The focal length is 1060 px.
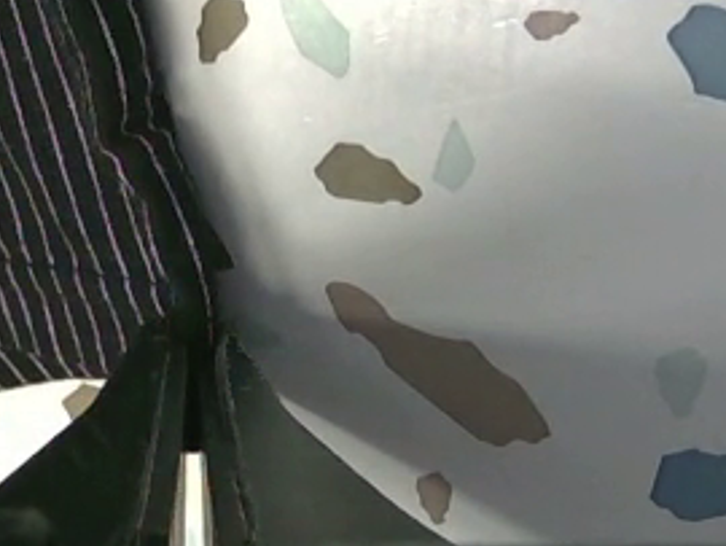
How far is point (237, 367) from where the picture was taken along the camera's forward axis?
12.1 centimetres

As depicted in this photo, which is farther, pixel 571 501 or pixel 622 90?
pixel 571 501

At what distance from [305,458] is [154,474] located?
0.53 inches

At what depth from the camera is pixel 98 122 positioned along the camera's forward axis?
14.0cm

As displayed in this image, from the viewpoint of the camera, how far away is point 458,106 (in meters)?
0.117

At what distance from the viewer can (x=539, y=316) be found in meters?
0.125

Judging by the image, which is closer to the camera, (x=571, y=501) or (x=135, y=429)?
(x=135, y=429)

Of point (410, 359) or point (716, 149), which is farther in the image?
point (410, 359)

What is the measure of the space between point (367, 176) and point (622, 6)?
0.036 meters

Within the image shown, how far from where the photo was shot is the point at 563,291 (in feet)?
0.399

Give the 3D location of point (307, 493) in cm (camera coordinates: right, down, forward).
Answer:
(-0.5, 1.8, 8.6)

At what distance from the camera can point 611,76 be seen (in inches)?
4.22

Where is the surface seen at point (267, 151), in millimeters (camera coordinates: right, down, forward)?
(-12, -15, 132)

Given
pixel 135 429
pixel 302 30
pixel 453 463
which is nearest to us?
pixel 135 429

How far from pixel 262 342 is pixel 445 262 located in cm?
3.3

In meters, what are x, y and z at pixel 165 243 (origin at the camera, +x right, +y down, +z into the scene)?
(-0.027, -0.004, 0.143)

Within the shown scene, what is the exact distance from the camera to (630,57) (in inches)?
4.15

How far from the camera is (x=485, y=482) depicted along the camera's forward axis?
0.461ft

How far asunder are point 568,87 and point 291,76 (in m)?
0.033

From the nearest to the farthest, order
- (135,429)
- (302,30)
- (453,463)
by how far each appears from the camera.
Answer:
(135,429)
(302,30)
(453,463)

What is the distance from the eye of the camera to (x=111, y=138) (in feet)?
0.458

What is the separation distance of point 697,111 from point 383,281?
4.4 centimetres

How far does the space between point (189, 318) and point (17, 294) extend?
4.1 cm
